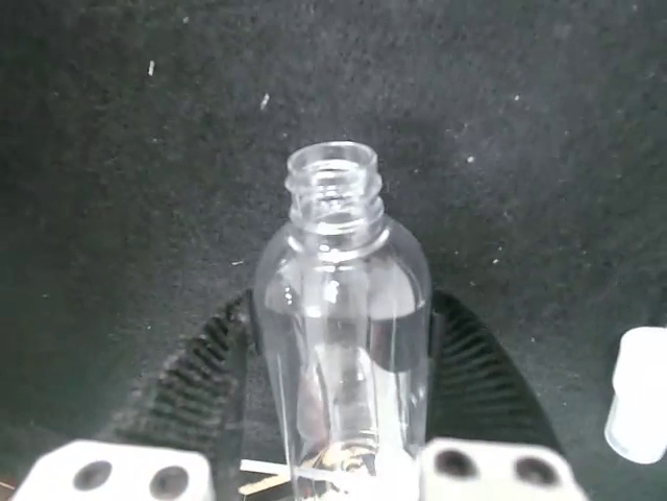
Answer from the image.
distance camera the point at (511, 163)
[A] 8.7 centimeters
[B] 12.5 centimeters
[B] 12.5 centimeters

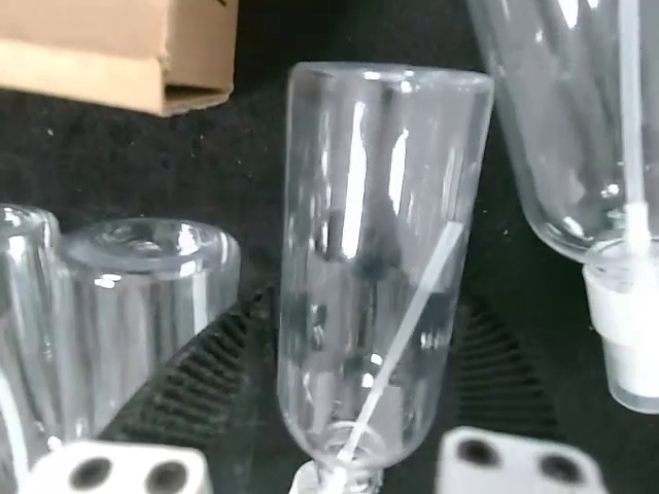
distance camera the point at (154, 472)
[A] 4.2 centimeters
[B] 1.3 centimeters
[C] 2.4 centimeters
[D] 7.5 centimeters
[D] 7.5 centimeters

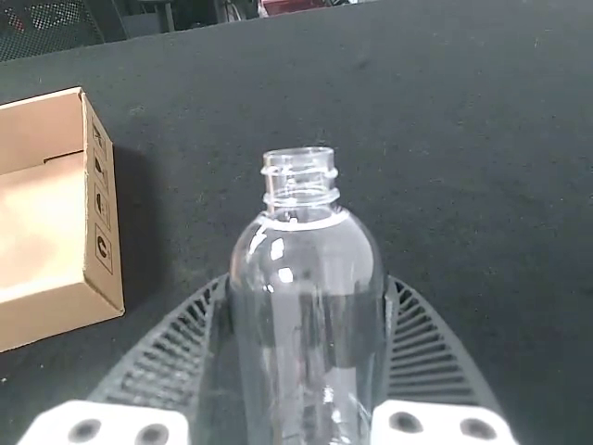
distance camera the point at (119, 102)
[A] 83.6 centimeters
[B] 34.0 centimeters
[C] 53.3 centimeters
[B] 34.0 centimeters

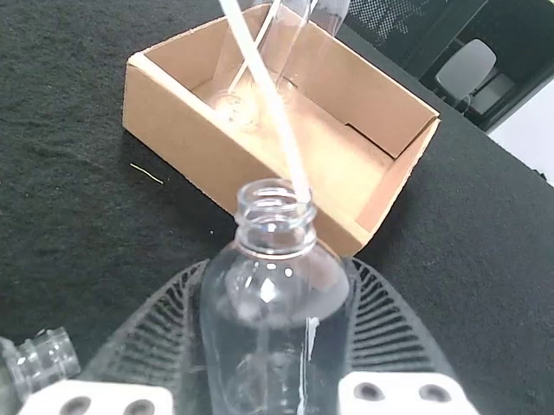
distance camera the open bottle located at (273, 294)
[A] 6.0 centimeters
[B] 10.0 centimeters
[B] 10.0 centimeters

